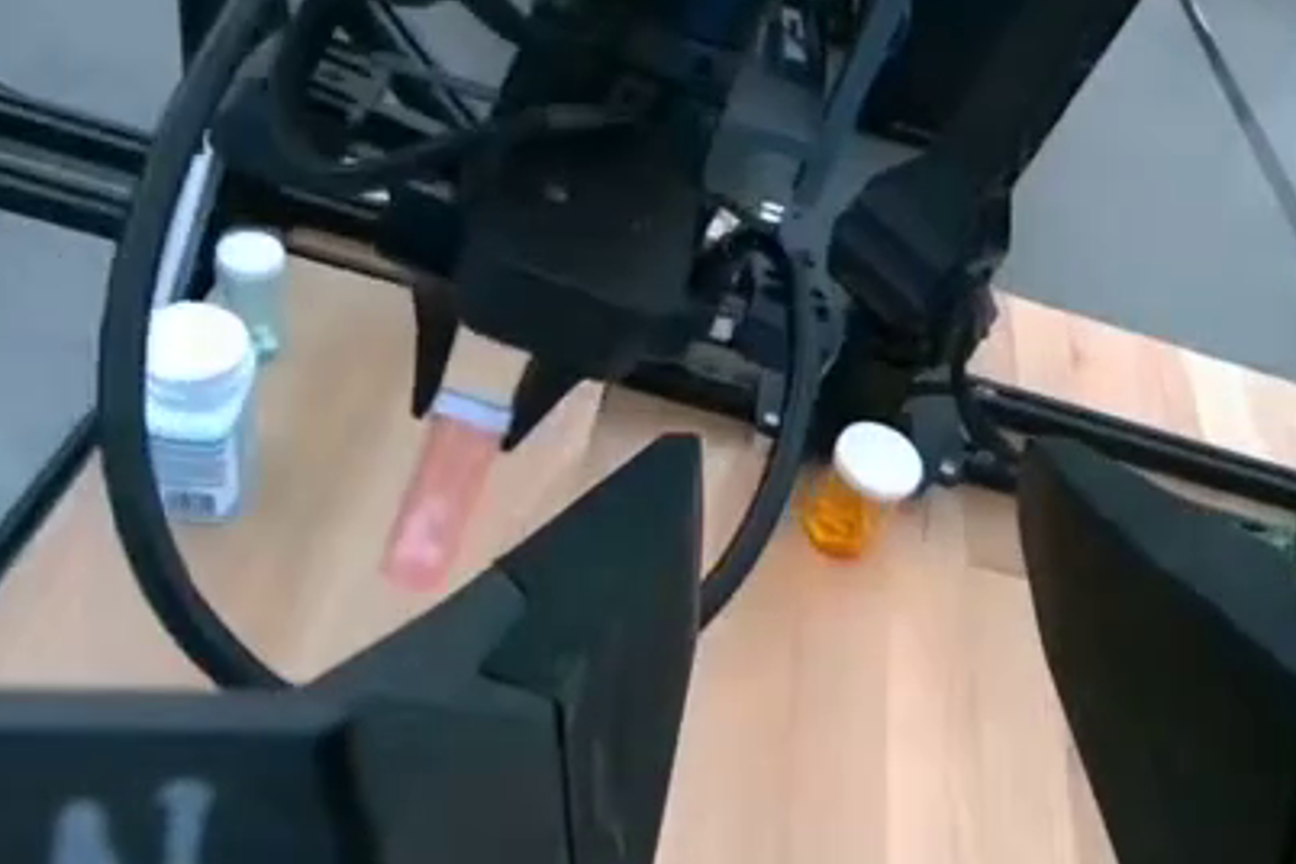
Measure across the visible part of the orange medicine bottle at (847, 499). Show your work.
True size ~ 7.7 cm
Edge pixels: (813, 540), (902, 434)
Size in the image = sqrt((902 - 813)**2 + (540 - 434)**2) = 138 px
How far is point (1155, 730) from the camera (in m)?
0.078
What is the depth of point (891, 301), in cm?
52.7
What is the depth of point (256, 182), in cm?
56.8
